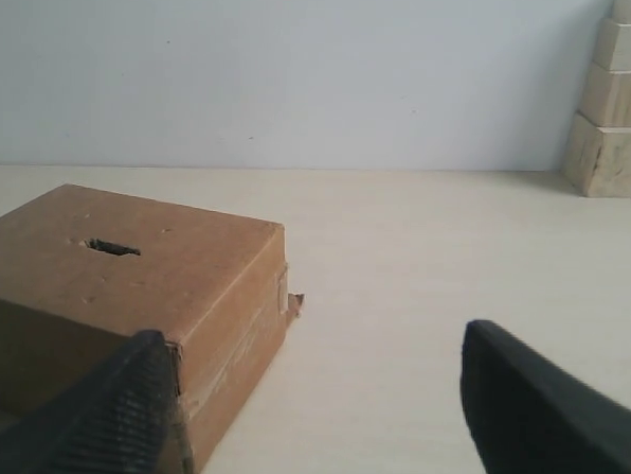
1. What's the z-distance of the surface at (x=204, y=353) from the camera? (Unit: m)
Looks like 0.287 metres.
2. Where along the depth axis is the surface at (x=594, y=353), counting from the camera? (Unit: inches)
Maybe 15.8 inches.
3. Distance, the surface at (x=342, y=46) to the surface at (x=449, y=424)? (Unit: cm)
43.8 centimetres
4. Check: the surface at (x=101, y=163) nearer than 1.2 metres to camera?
Yes.
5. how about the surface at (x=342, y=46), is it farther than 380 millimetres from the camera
Yes.
